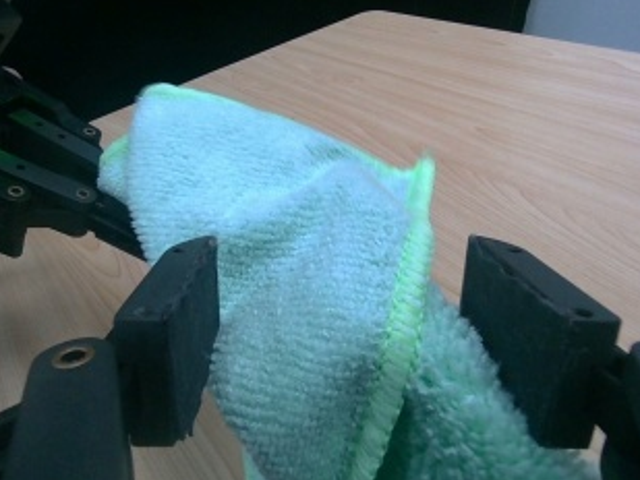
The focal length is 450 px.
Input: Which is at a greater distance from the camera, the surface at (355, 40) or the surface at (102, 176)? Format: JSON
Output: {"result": "surface at (355, 40)"}
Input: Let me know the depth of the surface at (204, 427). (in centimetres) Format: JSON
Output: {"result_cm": 20.1}
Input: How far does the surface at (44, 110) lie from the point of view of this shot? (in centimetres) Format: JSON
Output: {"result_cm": 19.4}
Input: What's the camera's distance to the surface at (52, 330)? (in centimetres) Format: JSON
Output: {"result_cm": 25.5}
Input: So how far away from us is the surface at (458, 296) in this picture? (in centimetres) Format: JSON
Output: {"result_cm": 24.2}
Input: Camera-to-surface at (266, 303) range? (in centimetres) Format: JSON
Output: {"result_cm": 10.4}
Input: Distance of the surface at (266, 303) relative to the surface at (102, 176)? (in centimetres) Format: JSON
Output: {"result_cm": 11.5}
